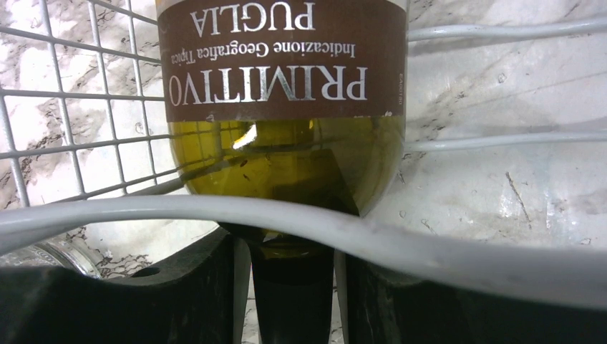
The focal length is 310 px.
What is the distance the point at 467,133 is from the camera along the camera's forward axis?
5.21 inches

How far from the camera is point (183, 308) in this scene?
0.201ft

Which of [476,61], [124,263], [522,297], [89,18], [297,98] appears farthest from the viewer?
[124,263]

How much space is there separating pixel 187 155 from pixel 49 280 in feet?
0.172

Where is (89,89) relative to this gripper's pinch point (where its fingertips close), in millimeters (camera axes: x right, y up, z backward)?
(-121, 68, -31)

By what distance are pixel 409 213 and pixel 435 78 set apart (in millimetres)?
61

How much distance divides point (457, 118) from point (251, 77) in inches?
3.92

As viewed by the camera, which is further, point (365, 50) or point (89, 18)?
point (89, 18)

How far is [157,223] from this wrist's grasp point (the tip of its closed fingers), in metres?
0.090

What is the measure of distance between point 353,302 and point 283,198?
0.118 feet

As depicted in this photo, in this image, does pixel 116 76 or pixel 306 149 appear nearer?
pixel 306 149

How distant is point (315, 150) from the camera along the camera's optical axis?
75 millimetres

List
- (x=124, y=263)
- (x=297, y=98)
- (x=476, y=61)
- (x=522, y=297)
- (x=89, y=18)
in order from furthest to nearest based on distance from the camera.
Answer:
(x=124, y=263)
(x=89, y=18)
(x=476, y=61)
(x=297, y=98)
(x=522, y=297)

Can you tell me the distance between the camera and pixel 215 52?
6.9cm

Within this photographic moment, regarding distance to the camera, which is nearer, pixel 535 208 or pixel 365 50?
pixel 365 50

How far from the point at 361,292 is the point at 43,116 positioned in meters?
0.223

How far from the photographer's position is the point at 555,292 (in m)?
0.033

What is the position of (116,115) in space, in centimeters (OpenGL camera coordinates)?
(-10.9, 3.4, -17.8)

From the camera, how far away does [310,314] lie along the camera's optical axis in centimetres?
10.8

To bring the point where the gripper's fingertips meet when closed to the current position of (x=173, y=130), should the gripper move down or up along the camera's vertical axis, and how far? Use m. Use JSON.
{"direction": "up", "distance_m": 0.031}

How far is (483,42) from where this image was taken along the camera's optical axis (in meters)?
0.124

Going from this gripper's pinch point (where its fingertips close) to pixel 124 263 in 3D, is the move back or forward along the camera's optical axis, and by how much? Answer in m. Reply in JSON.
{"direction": "forward", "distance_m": 0.048}

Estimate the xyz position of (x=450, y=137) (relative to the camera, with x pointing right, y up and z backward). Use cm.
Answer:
(6.3, 1.6, -13.4)

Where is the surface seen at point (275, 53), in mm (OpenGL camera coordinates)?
(-7, 26, -67)

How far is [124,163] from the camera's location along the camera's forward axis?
0.598 feet

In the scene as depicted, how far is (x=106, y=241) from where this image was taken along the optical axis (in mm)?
197
